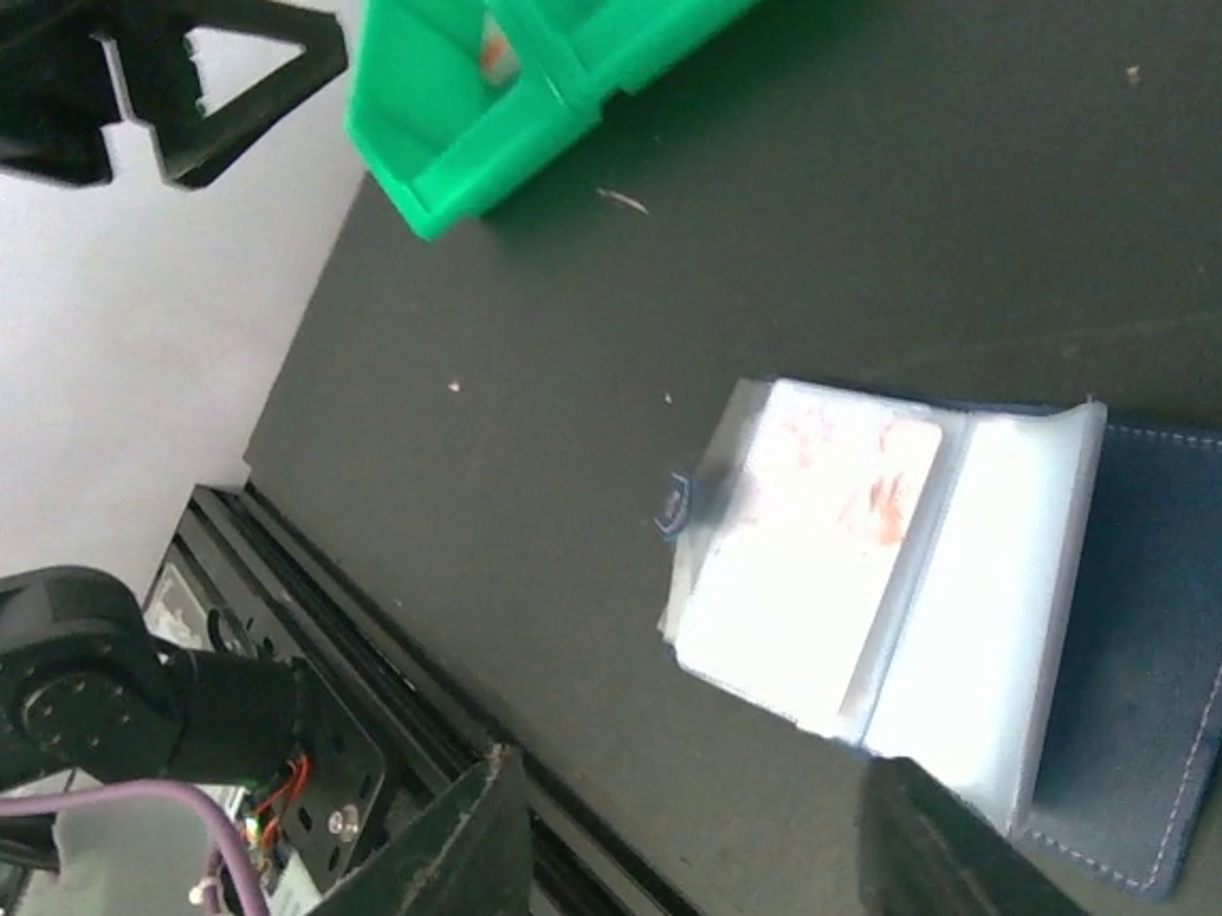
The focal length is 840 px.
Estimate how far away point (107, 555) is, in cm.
63.6
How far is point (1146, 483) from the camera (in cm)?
19.9
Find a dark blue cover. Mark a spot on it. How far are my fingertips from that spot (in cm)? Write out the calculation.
Where the fingertips would meet: pixel (695, 802), depth ≈ 9.6 cm
Dark blue cover: pixel (1193, 509), depth ≈ 19.1 cm
Forward = object depth - fingertip depth = 19.1 - 9.6 = 9.5 cm
Right of the fingertips ≈ 11.8 cm
Down from the fingertips ≈ -3.4 cm
Straight-line distance = √(forward² + right² + down²) = √(9.5² + 11.8² + (-3.4)²) = 15.5 cm
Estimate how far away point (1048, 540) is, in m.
0.182
